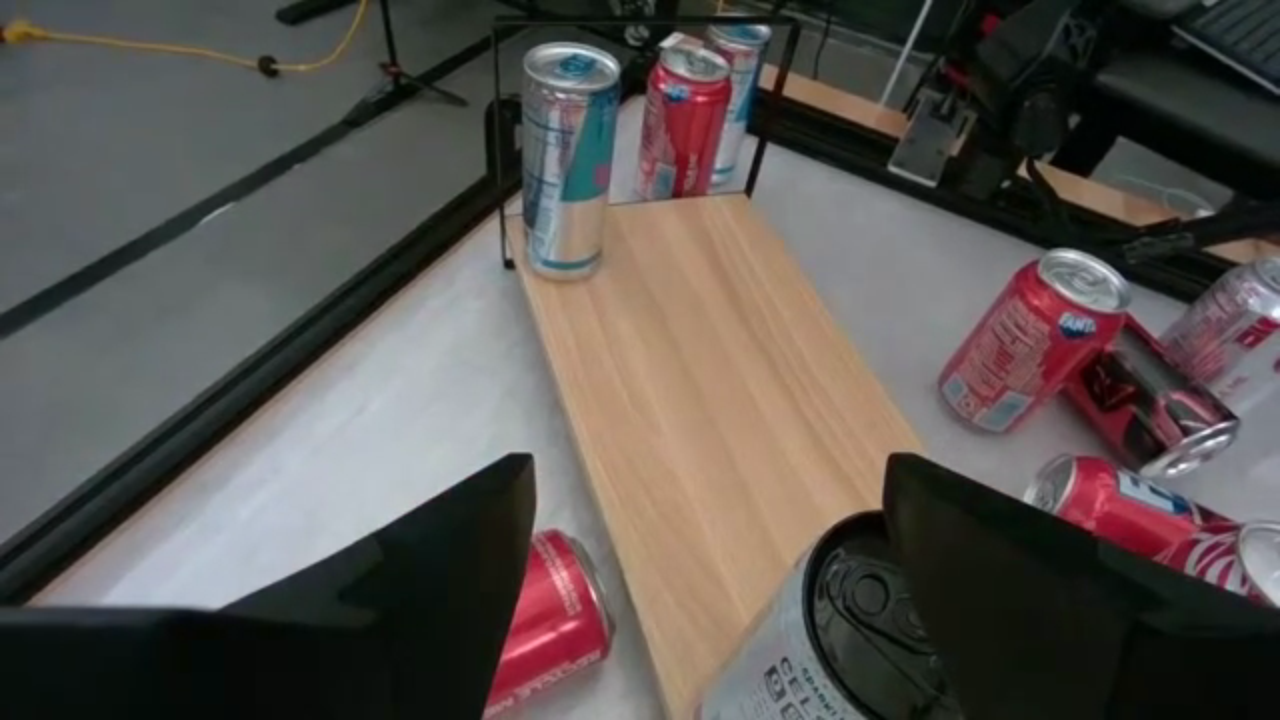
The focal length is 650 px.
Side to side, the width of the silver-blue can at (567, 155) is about 5.0cm.
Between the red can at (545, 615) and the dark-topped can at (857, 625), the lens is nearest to the dark-topped can.
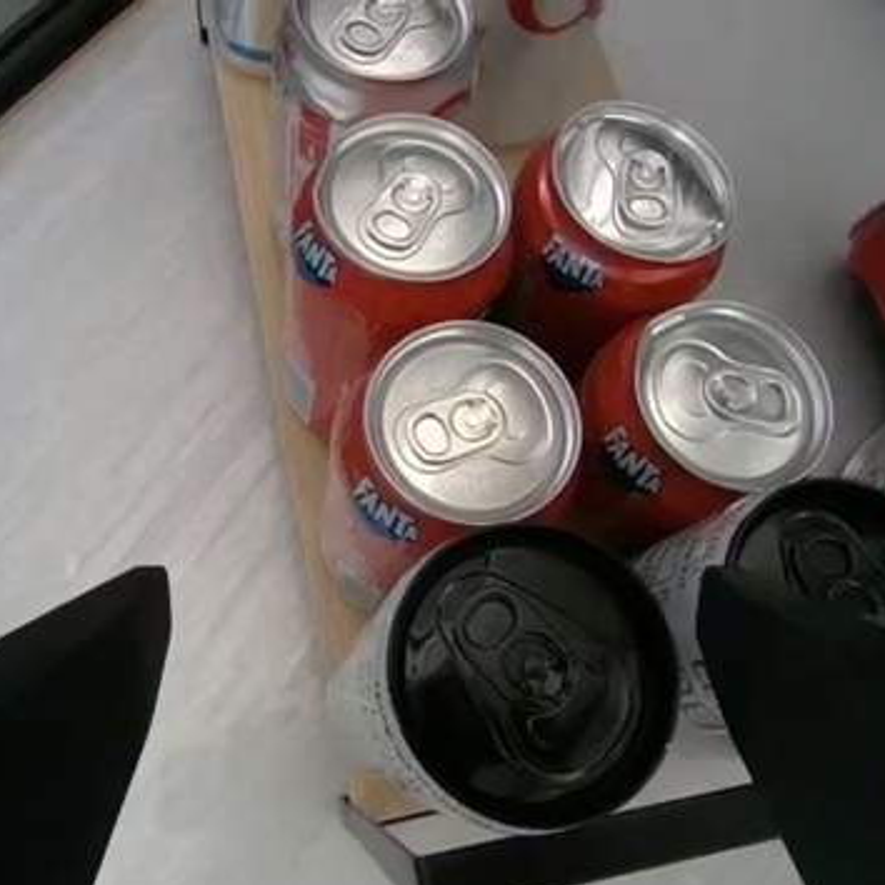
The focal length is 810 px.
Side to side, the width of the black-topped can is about 5.6cm.
